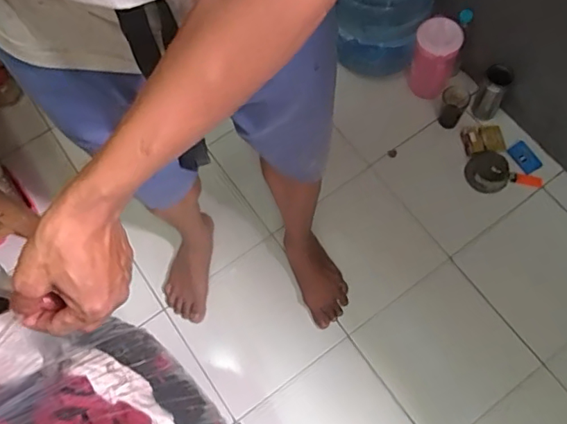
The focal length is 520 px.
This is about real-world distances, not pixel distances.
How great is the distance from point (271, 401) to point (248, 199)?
17.79 inches

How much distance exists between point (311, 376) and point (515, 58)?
82.2 centimetres

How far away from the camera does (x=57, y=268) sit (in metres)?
0.373

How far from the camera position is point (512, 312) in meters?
1.060

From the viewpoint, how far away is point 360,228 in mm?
1231

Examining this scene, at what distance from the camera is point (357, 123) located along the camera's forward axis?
4.191ft

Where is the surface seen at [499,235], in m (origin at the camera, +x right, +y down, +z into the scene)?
(0.487, 0.053, 1.140)

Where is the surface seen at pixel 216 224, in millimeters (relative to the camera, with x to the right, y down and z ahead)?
(-154, 30, 1228)

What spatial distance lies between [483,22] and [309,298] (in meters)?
0.733

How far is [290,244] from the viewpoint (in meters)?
1.100

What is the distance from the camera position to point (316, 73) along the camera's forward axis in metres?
0.639

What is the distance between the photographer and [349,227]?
123.7cm

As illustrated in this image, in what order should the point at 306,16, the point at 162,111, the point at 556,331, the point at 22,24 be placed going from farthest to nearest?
1. the point at 556,331
2. the point at 22,24
3. the point at 162,111
4. the point at 306,16

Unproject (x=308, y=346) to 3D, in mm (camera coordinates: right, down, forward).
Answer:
(55, 284, 1097)

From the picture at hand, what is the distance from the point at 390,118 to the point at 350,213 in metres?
0.255

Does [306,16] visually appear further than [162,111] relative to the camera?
No

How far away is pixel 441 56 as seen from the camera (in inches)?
43.36

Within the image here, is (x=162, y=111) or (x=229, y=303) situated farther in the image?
(x=229, y=303)

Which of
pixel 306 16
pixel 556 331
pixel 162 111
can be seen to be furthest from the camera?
pixel 556 331

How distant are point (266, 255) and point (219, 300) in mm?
143

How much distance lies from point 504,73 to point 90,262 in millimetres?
1054

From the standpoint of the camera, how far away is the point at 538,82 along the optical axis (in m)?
1.097

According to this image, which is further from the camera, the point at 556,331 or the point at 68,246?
the point at 556,331
